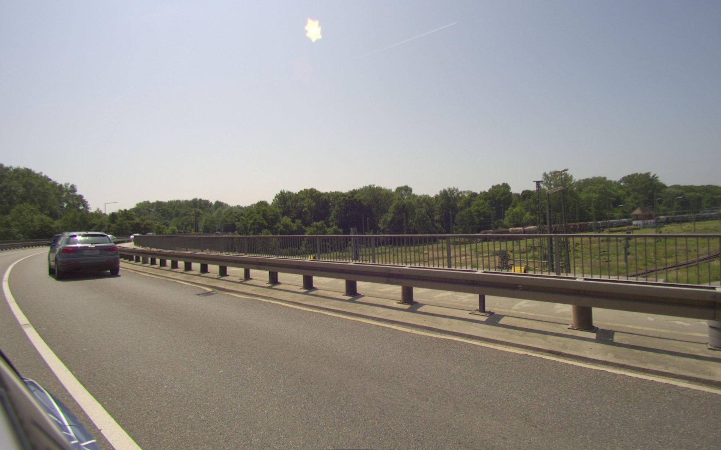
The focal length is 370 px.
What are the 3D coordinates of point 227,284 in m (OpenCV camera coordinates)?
(-3.47, 1.60, 10.19)

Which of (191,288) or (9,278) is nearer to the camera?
(191,288)

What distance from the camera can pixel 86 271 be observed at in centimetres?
1149

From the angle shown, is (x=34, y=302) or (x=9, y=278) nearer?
(x=34, y=302)

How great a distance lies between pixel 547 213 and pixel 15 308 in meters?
18.3

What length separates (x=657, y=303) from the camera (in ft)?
13.1

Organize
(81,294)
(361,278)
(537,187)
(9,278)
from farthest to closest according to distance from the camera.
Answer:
1. (537,187)
2. (9,278)
3. (81,294)
4. (361,278)

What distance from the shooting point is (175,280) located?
11.8 metres

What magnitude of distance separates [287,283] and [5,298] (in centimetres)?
693

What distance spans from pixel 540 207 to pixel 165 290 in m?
58.2

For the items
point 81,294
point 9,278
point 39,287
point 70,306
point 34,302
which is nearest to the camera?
point 70,306

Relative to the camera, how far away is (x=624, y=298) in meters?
4.17

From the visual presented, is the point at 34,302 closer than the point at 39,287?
Yes

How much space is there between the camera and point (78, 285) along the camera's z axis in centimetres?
1180

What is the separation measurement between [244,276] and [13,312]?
4.65 meters

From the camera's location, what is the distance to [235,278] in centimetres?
1110

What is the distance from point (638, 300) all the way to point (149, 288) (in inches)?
442

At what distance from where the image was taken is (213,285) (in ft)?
33.2

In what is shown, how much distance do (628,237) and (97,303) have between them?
35.1 ft

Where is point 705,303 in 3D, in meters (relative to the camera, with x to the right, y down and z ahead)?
(3.52, 0.78, 3.77)

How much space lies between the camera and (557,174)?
1120 inches

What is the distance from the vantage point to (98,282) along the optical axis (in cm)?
1233

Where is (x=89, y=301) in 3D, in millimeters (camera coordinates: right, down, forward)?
(-6067, 1734, 8555)
